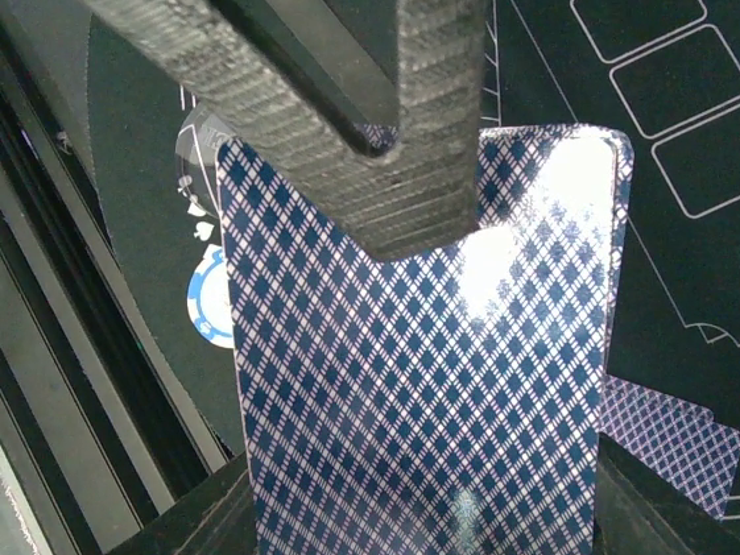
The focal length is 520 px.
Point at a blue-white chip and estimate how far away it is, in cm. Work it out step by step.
Position in the image: (209, 309)
Opposite edges: (203, 260), (213, 343)
Span in pixels = √((213 − 203)² + (343 − 260)²) = 84 px
Real span ≈ 3.3 cm
Depth = focal length × real span ÷ span in pixels = 520 × 3.3 ÷ 84 = 20.4 cm
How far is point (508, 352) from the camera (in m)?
0.072
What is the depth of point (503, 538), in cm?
7.7
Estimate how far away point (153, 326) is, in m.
0.219
